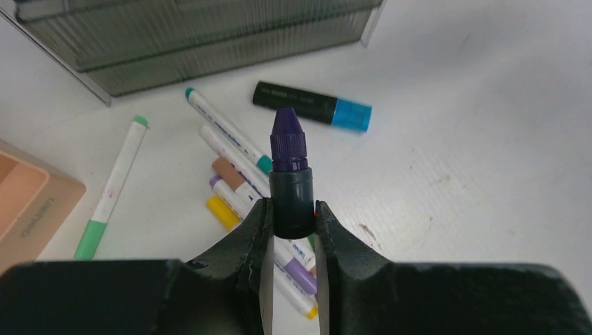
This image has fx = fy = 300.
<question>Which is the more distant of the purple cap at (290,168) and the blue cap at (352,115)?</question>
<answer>The blue cap</answer>
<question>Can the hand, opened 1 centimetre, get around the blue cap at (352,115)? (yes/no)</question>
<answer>No</answer>
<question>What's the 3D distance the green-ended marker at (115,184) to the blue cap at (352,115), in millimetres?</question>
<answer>203 millimetres</answer>
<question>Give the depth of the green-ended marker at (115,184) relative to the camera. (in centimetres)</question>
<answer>24.2 centimetres</answer>
